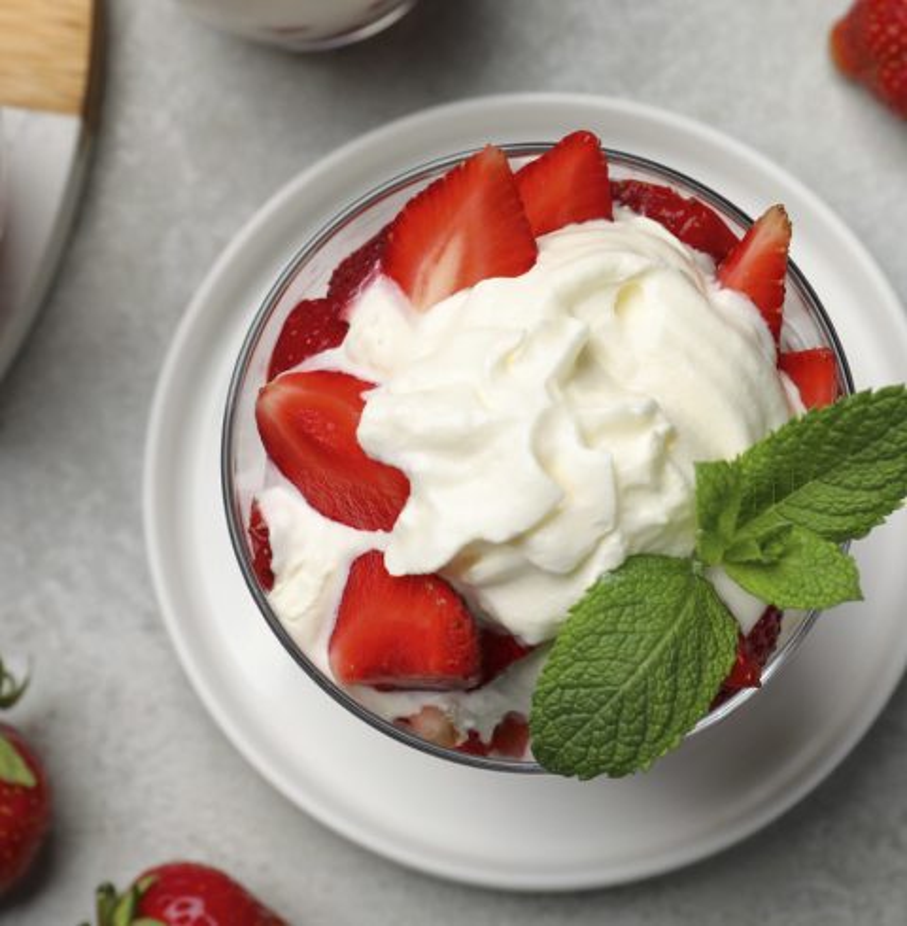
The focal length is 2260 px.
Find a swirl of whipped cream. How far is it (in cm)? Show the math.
Location: (560, 412)
Edges: (390, 533), (749, 303)
Size in pixels = √((749 − 390)² + (533 − 303)²) = 426 px
Actual size ≈ 5.7 cm
Depth = focal length × actual size ÷ size in pixels = 2260 × 5.7 ÷ 426 = 30.2 cm
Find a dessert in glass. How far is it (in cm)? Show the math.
Location: (507, 428)
Edges: (291, 654), (722, 201)
Size in pixels = √((722 − 291)² + (654 − 201)²) = 625 px
Actual size ≈ 8.7 cm
Depth = focal length × actual size ÷ size in pixels = 2260 × 8.7 ÷ 625 = 31.5 cm
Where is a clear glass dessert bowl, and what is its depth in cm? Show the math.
Location: (312, 286)
Edges: (222, 473), (811, 291)
Size in pixels = √((811 − 222)² + (473 − 291)²) = 616 px
Actual size ≈ 9.4 cm
Depth = focal length × actual size ÷ size in pixels = 2260 × 9.4 ÷ 616 = 34.5 cm
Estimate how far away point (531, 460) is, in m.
0.297
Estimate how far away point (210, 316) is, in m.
0.376
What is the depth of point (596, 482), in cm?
29.7
